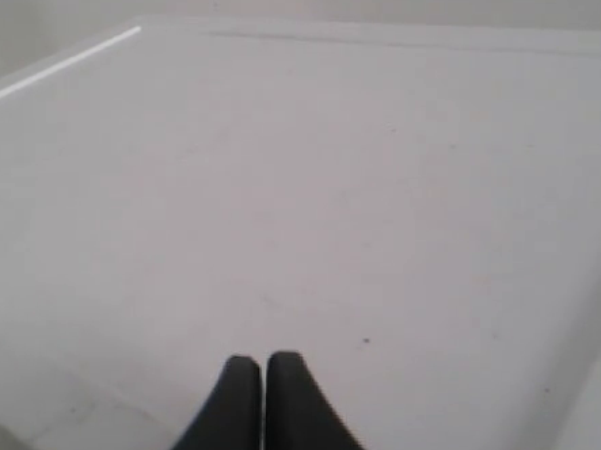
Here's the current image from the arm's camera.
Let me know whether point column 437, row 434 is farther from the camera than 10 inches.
no

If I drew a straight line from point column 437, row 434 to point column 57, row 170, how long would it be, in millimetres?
184 millimetres

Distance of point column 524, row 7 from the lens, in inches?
18.3 inches

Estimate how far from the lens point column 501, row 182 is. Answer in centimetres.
19.8 centimetres

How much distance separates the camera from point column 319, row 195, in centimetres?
20.8 centimetres

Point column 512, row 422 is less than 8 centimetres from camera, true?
no

